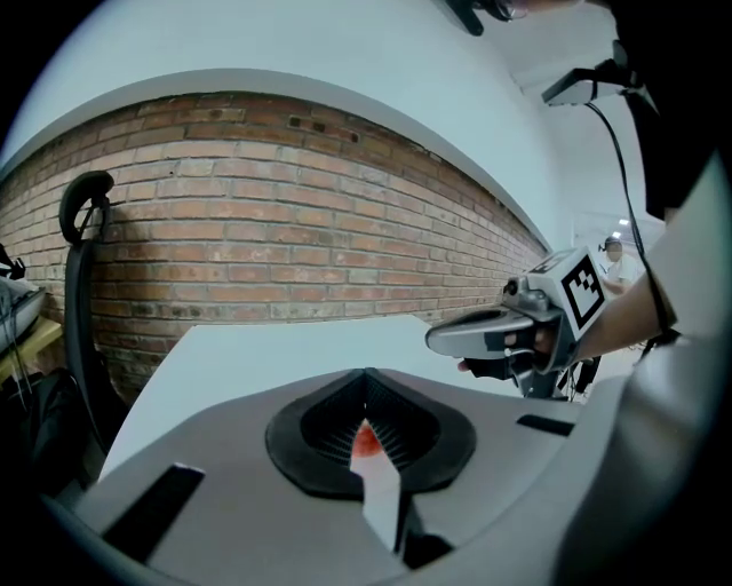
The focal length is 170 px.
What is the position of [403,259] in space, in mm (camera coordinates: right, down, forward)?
(150, -124, 660)

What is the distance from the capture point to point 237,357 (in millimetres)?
327

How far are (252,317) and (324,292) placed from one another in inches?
9.46

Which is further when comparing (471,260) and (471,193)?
(471,260)

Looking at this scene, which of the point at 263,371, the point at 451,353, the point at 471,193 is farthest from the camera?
the point at 471,193

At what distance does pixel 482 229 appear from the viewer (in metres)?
0.864

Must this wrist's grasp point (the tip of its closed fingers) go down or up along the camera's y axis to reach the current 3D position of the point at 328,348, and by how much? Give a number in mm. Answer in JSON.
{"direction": "down", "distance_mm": 100}

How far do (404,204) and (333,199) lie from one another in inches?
10.72

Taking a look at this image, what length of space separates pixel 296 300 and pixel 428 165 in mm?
735

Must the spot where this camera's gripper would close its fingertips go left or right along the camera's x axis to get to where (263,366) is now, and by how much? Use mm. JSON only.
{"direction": "left", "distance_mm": 227}

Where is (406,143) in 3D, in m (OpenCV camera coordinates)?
(0.161, -0.567, 0.536)

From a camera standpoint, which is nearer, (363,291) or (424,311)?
(363,291)

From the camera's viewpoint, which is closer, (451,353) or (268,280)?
(451,353)

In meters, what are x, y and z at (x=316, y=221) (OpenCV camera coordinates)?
(-0.146, -0.209, 0.488)

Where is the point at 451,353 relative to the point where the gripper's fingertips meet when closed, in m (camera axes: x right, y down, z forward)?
(0.071, 0.003, 0.033)

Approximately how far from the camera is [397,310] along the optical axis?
0.713 metres

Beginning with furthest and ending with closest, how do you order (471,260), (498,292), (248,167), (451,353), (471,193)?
(498,292), (471,260), (471,193), (248,167), (451,353)

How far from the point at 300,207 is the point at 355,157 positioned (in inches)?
9.79

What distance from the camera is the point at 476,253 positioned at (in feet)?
2.900

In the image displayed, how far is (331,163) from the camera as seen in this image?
0.455 m

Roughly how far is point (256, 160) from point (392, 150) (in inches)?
17.99

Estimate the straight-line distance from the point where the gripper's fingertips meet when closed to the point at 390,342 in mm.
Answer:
418

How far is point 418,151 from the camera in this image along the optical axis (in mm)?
566

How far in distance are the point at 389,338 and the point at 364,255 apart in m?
0.287

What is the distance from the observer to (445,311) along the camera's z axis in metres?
0.869

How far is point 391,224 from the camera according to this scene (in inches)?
23.69

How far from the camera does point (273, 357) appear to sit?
1.186 feet
